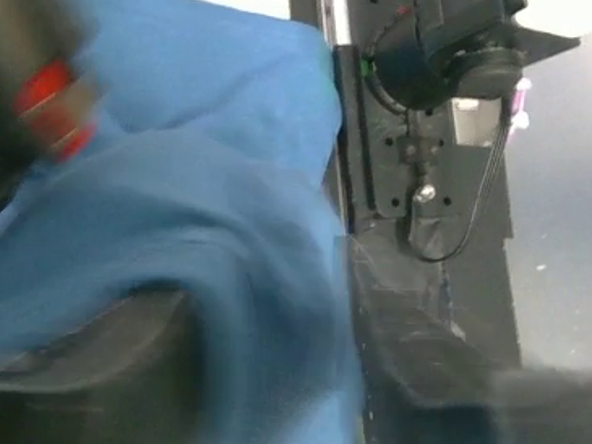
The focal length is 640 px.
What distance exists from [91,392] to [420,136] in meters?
0.360

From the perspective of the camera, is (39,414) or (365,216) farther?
(365,216)

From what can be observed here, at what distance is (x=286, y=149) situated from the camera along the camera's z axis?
0.385m

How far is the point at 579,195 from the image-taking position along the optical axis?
0.477 m

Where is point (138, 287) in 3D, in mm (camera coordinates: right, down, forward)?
(-26, 11, 108)

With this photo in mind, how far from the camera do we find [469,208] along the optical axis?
0.429 m

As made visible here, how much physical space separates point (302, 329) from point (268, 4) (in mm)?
313

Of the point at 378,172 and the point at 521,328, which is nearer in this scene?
the point at 378,172

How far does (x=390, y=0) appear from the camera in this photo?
42.8cm

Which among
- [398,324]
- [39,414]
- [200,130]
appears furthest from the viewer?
[200,130]

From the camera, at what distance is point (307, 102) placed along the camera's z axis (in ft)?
1.293

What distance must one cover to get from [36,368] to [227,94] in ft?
1.044

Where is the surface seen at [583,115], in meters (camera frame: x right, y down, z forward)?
(0.227, -0.084, 0.491)

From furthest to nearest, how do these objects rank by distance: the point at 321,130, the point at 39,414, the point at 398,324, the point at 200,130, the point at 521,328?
the point at 521,328
the point at 321,130
the point at 200,130
the point at 398,324
the point at 39,414

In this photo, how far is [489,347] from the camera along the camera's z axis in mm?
83

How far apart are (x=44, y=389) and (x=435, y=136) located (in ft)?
1.251

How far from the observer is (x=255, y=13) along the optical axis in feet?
1.299

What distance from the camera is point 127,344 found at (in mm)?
93

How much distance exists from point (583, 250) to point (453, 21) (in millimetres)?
246

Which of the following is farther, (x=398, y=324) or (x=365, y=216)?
(x=365, y=216)

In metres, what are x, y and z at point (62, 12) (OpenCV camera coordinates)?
(-0.041, -0.037, 0.109)

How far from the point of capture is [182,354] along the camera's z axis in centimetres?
11.5

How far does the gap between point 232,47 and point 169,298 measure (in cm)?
29.6
